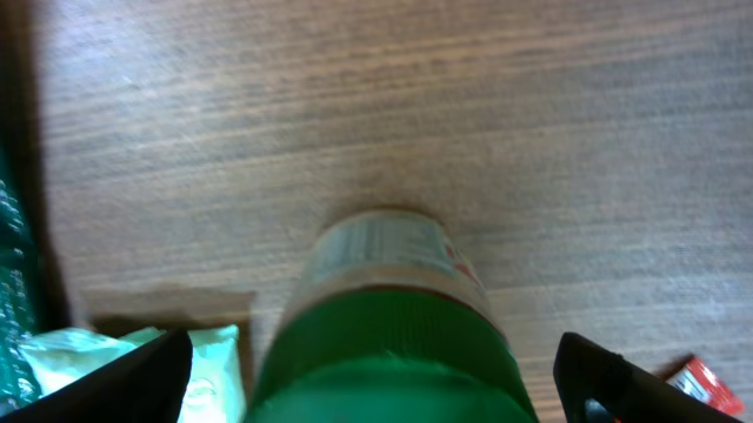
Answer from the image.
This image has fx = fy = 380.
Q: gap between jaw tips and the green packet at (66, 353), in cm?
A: 13.6 cm
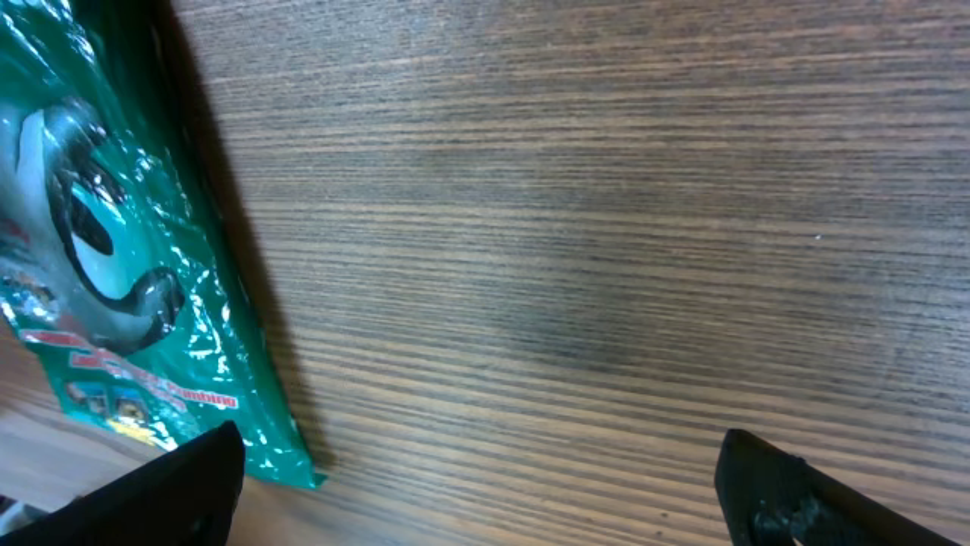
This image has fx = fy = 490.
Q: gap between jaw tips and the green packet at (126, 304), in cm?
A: 13.9 cm
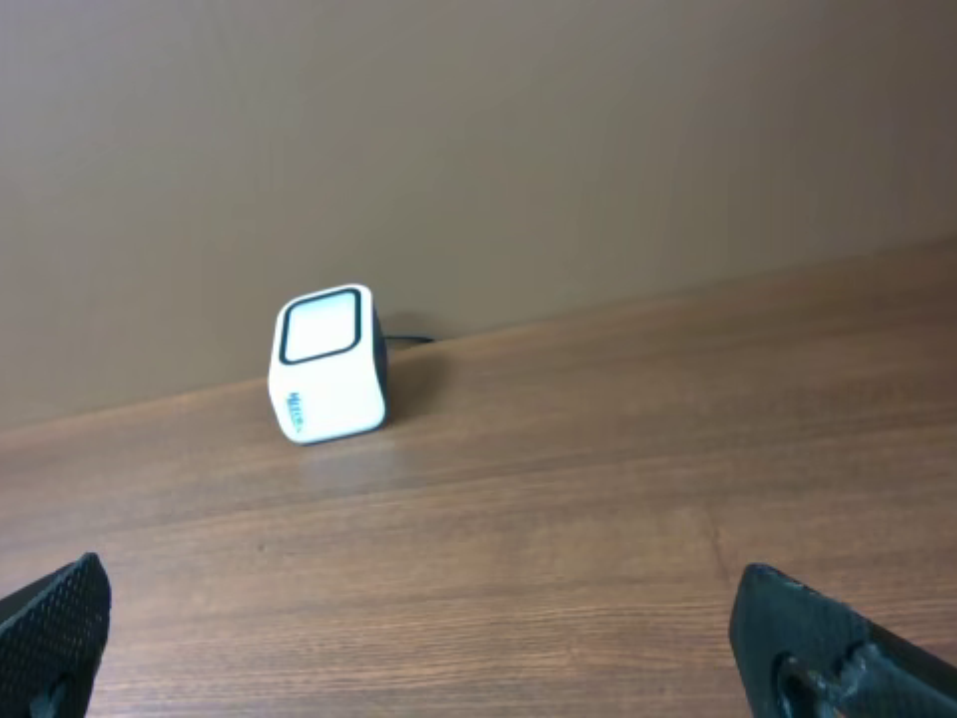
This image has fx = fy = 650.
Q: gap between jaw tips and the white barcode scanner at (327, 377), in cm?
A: 42.2 cm
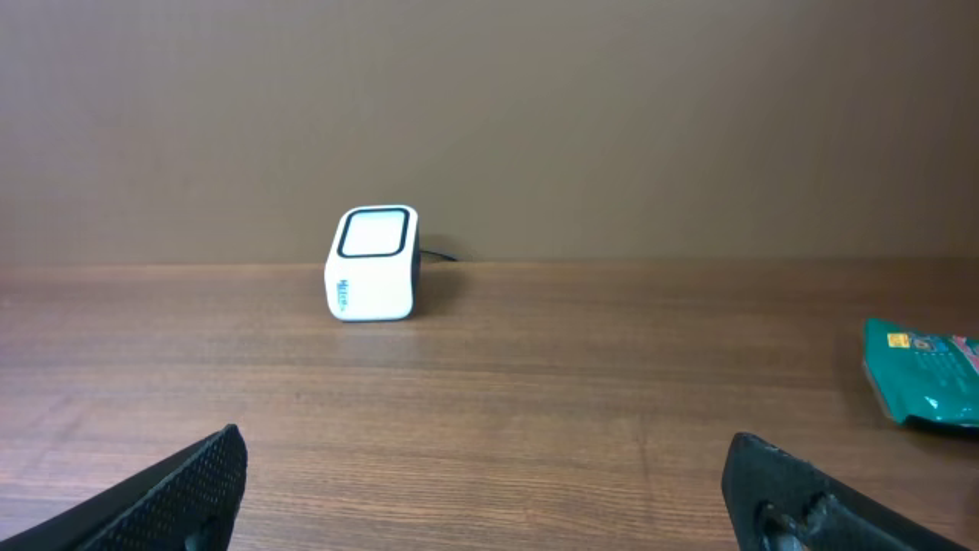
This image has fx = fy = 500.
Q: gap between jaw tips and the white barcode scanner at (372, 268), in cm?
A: 42.5 cm
